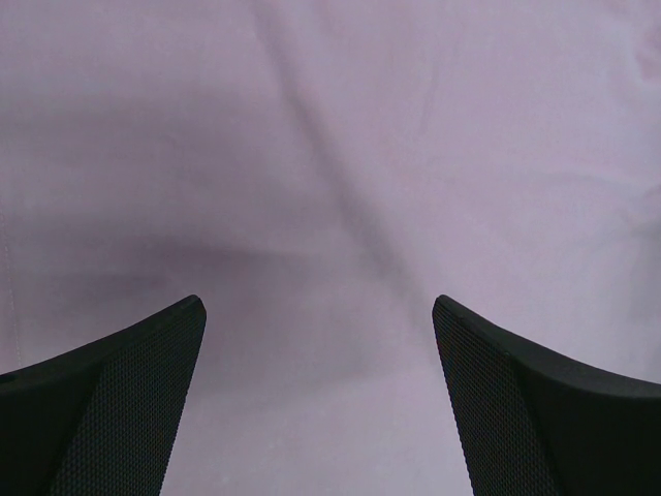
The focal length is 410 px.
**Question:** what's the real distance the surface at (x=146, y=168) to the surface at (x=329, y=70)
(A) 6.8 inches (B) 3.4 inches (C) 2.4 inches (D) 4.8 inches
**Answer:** B

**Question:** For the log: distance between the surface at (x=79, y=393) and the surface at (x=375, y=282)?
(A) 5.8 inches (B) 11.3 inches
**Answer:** A

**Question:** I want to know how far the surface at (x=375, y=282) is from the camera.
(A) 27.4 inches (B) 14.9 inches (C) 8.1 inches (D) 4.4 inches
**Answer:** C

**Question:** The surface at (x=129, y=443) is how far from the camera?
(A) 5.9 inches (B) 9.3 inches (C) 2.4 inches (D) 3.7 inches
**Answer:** D

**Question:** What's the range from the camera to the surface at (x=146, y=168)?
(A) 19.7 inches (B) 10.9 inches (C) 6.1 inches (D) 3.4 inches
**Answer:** C

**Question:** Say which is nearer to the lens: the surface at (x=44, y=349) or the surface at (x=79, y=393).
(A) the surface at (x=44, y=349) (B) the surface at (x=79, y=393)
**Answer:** B

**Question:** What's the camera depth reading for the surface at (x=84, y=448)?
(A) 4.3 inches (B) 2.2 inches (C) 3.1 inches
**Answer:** C

